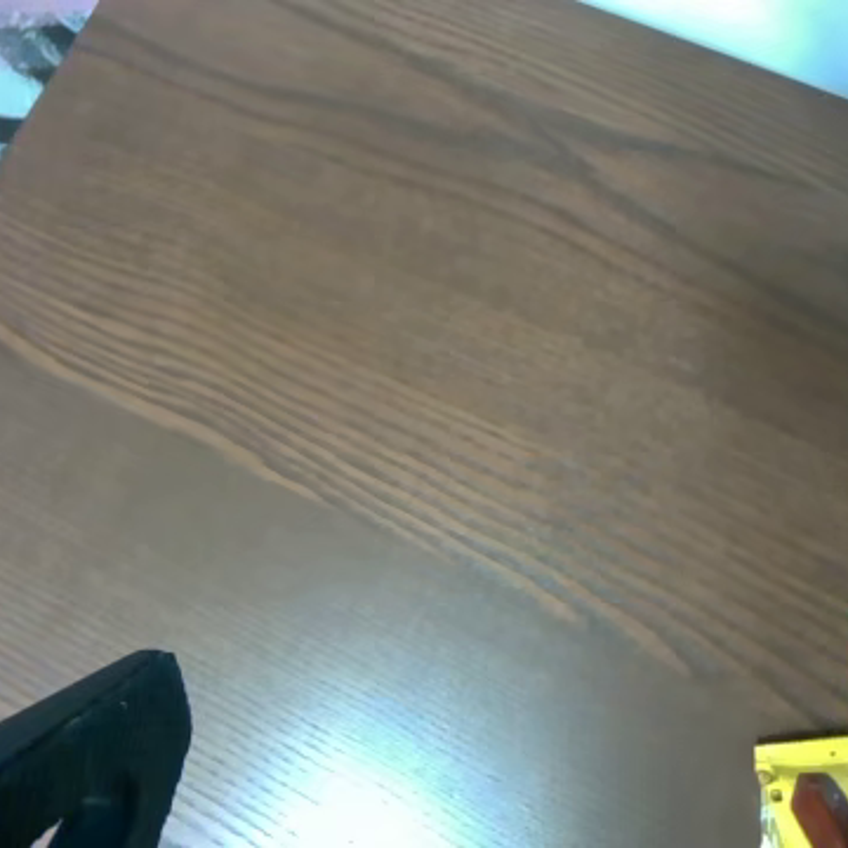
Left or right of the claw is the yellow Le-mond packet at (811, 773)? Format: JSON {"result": "right"}
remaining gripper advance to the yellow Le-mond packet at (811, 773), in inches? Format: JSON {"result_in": 7.6}
